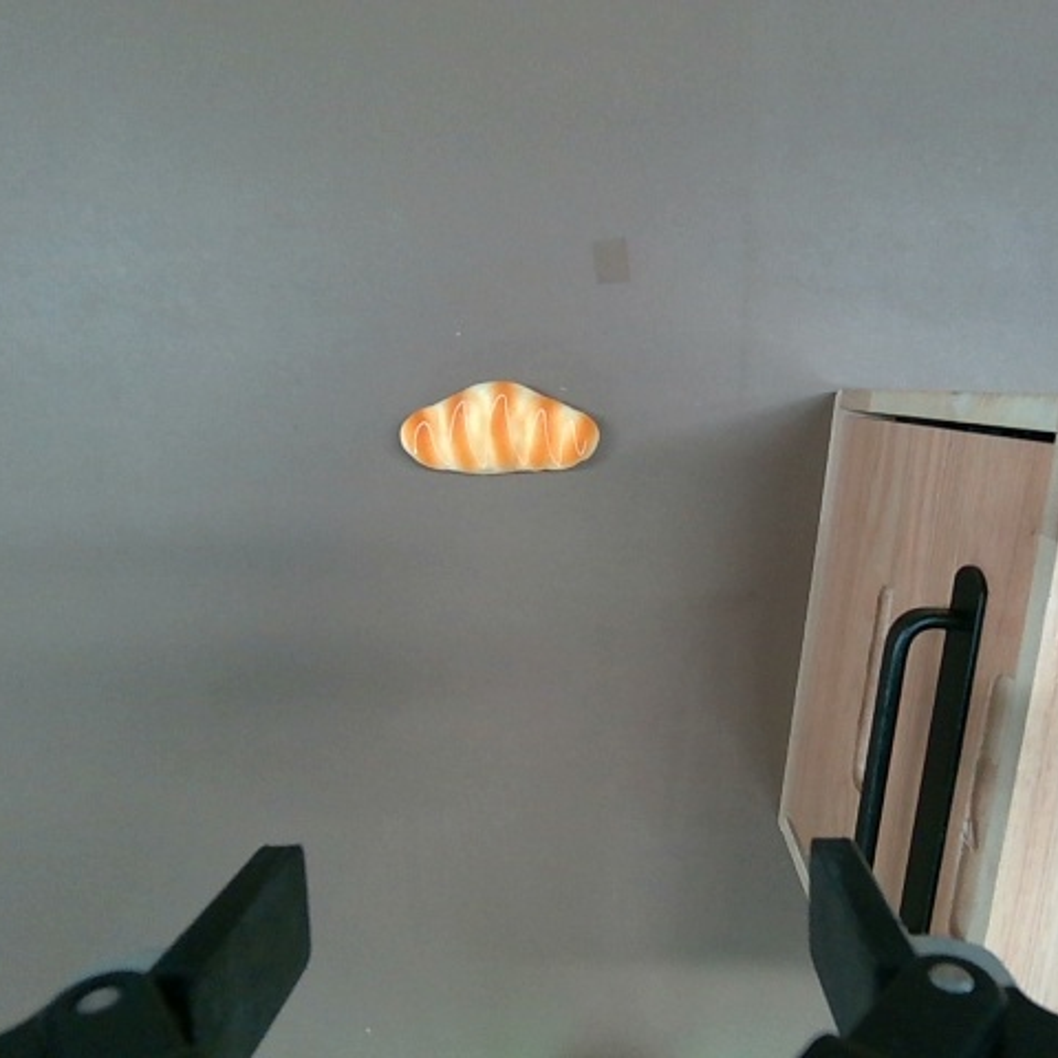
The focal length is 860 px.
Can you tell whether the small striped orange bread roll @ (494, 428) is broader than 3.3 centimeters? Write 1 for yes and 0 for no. 1
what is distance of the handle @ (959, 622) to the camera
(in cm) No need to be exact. 37
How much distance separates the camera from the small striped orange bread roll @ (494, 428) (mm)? 579
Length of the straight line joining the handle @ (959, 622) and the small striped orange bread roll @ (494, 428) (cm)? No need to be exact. 33
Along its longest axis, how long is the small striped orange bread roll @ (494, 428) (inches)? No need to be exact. 5
